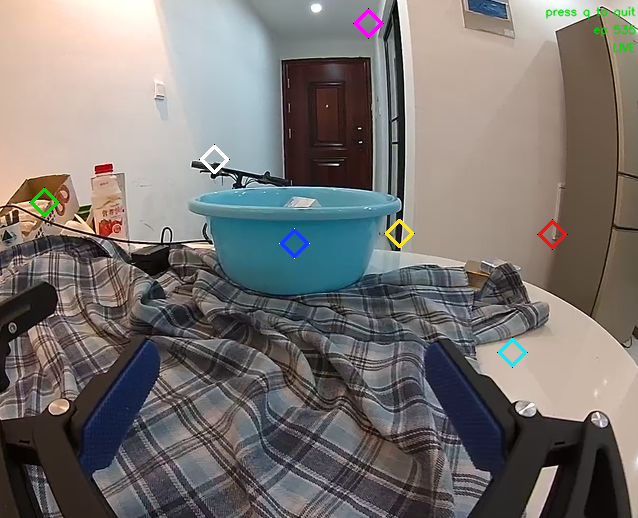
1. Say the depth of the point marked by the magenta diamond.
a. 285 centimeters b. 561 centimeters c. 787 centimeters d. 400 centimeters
a. 285 centimeters
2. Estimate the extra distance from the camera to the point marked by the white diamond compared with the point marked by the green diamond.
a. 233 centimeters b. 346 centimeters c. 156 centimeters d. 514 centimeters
c. 156 centimeters
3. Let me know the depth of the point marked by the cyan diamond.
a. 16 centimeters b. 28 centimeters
b. 28 centimeters
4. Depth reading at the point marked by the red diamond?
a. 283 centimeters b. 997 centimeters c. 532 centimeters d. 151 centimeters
d. 151 centimeters
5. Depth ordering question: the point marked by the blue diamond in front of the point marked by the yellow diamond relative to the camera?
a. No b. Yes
b. Yes
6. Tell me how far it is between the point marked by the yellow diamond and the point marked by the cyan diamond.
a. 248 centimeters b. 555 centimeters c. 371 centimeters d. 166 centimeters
a. 248 centimeters
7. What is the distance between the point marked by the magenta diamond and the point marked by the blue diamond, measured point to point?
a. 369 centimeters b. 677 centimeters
a. 369 centimeters
